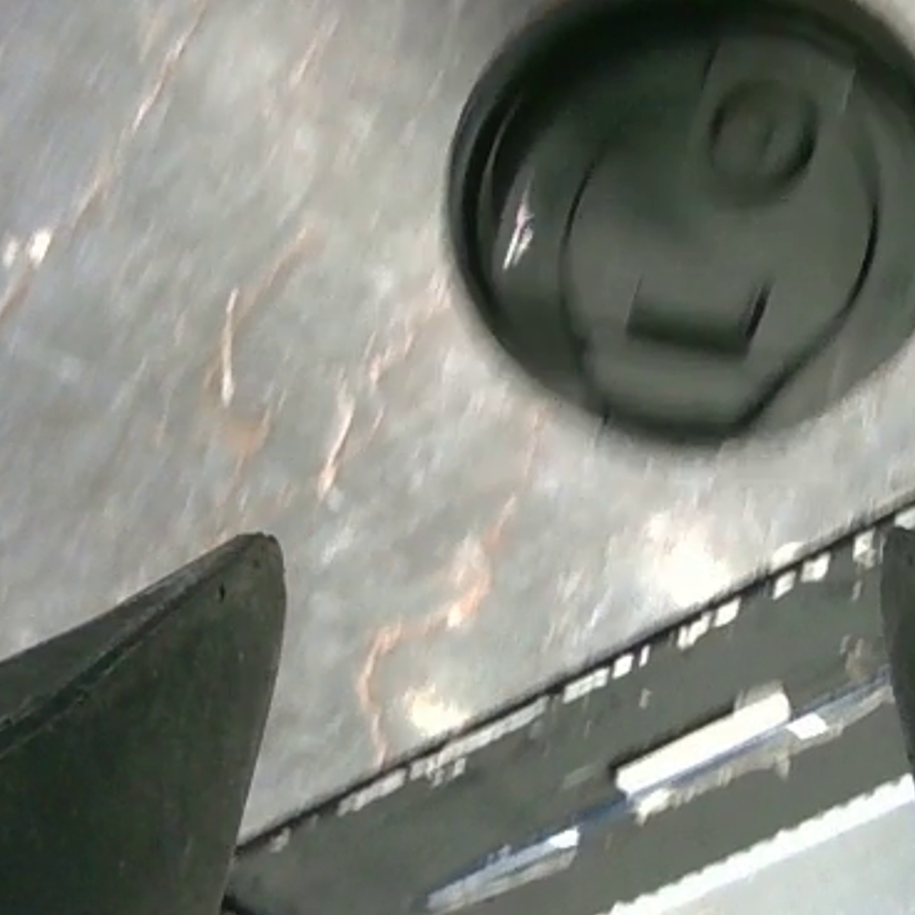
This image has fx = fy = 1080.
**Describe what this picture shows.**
A close, slightly blurry view from between two dark gripper fingers shows a round dark lid-like object over a grey stone-look surface with rusty veins, next to a dark edge with bright reflections.

**How broad is the round black lid near (709,195) in mm? Answer in JSON.**
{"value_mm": 78}

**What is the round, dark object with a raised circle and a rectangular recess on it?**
It looks like a dark plastic lid, like the kind on a travel cup.

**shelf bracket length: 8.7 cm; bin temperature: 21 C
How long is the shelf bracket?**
8.7 cm

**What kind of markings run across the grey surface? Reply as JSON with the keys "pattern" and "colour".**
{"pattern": "irregular veins", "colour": "orange-brown"}

